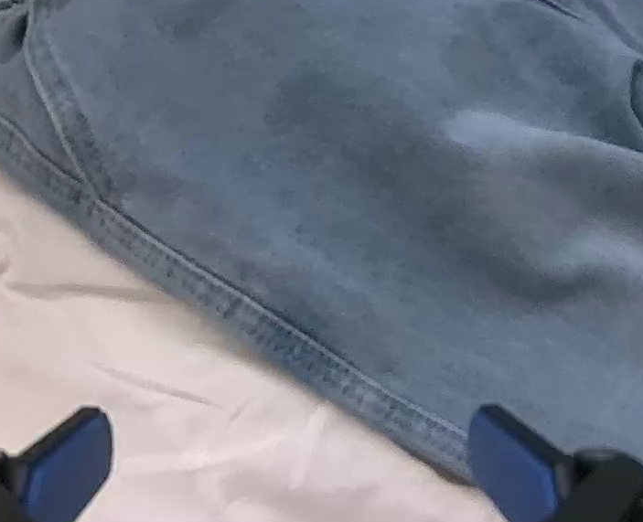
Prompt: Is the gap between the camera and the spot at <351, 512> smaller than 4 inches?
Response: no

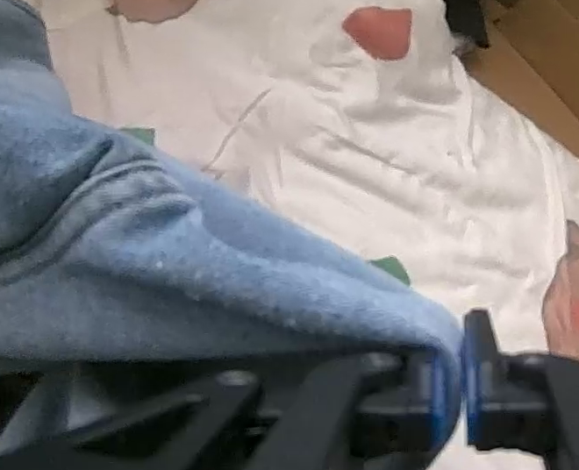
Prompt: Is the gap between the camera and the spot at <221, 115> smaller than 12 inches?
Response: no

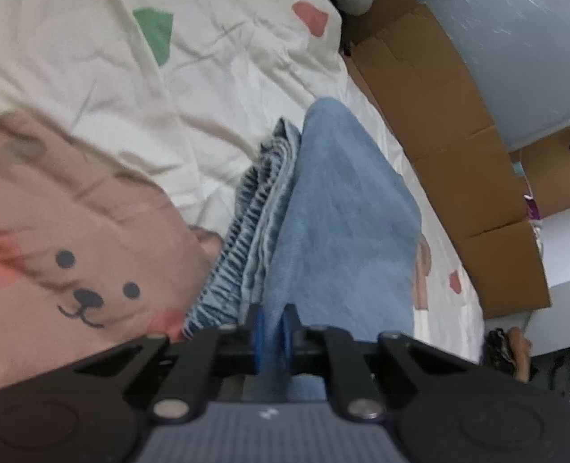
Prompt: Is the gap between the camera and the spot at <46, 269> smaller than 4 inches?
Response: no

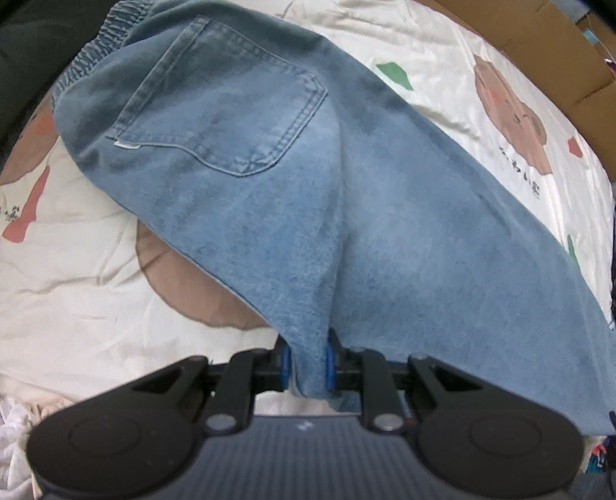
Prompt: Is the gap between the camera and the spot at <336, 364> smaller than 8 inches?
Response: yes

